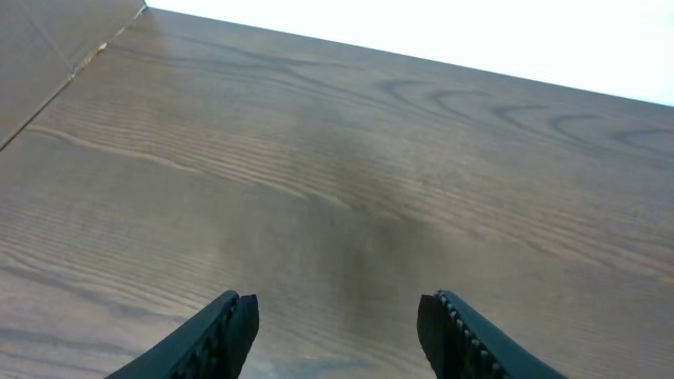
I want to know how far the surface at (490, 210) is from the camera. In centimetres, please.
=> roughly 48.2 centimetres
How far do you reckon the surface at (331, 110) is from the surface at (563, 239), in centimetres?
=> roughly 39.3 centimetres
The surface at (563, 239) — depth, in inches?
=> roughly 18.2 inches
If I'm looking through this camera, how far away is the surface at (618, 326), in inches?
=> roughly 16.0 inches
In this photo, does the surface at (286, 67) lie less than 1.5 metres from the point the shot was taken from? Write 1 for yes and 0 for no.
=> 1
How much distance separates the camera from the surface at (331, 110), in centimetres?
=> roughly 57.0 centimetres
